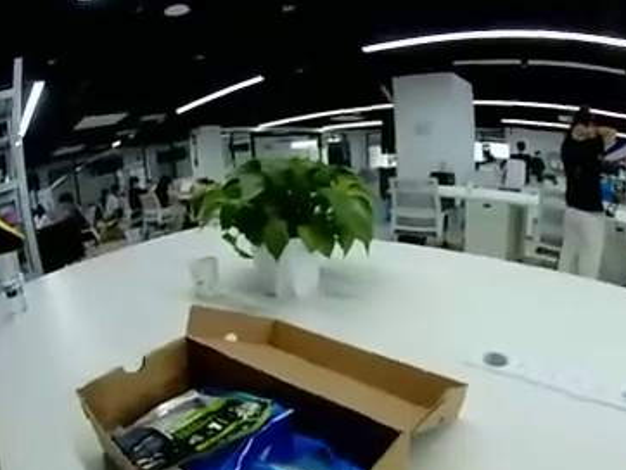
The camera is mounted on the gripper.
Please tell me the depth of the flat socket strip at (562, 381) as seen from the camera. Give it in m. Leave out the unit.
0.390
From this vantage point, how far off is the crumpled blue soft bag at (286, 467) in m? Leave out the unit.
0.232
How far is the green-and-black packet at (194, 424) from where the picture was taken in m? Leave out the unit.
0.294
How far does the point at (531, 223) lie from the point of view of this shot in m? Leave out the unit.
2.923
Of the potted green plant at (289, 206) and the open-topped cardboard shoe box at (332, 360), which is a longer way from the camera?
potted green plant
Tell me the distance from the camera to the point at (547, 114). Give it in m. Leave out the unit.
5.380
